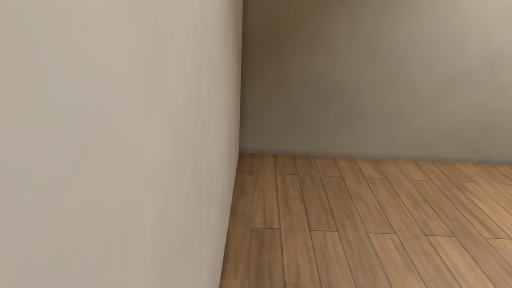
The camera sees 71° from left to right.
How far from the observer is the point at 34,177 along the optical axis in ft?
0.524

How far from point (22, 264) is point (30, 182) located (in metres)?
0.035

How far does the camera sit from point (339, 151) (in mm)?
2176

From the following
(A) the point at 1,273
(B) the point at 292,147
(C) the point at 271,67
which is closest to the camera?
(A) the point at 1,273

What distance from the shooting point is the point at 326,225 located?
4.986ft

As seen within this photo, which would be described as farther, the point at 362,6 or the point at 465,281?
the point at 362,6

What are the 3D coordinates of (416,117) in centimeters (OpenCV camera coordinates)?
(93.0, -15.4, 208.9)

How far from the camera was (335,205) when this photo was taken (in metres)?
1.672

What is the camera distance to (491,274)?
1.283 metres

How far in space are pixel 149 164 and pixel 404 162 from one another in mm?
2078

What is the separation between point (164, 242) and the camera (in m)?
0.406

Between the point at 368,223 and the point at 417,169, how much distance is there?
0.719 m

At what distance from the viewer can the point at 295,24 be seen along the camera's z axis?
190.7cm

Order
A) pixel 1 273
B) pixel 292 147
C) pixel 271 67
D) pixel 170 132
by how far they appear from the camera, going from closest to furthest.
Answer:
pixel 1 273, pixel 170 132, pixel 271 67, pixel 292 147

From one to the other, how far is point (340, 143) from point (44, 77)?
6.831 feet

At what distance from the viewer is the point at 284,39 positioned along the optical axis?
1.936 meters

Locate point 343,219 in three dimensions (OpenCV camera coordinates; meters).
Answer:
(0.380, 0.328, 1.567)

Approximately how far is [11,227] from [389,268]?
134.5 cm

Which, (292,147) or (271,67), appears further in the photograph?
(292,147)

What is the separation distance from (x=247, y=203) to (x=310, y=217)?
0.293 m

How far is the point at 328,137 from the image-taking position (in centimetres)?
214.4

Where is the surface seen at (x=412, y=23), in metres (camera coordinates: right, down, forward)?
(0.823, -0.634, 1.896)

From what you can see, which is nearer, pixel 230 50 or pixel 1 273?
pixel 1 273
